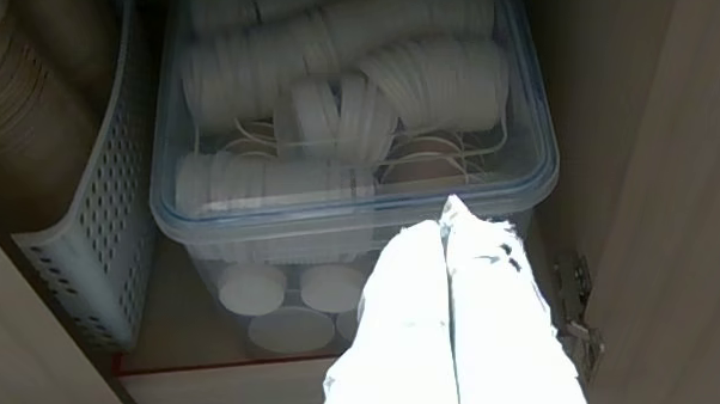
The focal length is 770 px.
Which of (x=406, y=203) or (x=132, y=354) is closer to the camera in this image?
(x=406, y=203)

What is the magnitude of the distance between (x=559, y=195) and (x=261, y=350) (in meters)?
0.303

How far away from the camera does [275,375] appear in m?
0.689

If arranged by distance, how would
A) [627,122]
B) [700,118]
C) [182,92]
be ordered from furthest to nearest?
[182,92] > [627,122] > [700,118]

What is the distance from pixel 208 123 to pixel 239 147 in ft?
0.179

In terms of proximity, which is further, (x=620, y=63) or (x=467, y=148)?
(x=467, y=148)

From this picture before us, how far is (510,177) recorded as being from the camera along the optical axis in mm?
540

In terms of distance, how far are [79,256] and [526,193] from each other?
35.2 cm

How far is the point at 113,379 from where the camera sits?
64.3cm

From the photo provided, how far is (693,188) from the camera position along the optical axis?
388mm

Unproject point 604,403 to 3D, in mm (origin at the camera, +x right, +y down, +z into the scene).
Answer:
(191, 157, 582)

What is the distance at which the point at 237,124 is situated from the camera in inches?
26.23

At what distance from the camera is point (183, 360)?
2.338ft

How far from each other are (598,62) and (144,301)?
1.558ft

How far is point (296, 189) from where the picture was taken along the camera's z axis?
56.5cm

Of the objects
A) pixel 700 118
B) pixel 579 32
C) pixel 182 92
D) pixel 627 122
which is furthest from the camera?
pixel 182 92

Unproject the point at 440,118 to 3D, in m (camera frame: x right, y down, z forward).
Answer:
(0.068, -0.069, 0.659)

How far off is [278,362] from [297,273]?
4.06 inches

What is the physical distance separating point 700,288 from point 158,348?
502 mm

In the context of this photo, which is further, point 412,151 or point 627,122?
point 412,151

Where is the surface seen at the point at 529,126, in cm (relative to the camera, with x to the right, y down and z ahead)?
(12.5, -5.5, 57.3)

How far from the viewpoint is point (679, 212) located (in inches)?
16.03

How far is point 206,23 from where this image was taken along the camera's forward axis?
2.285 feet
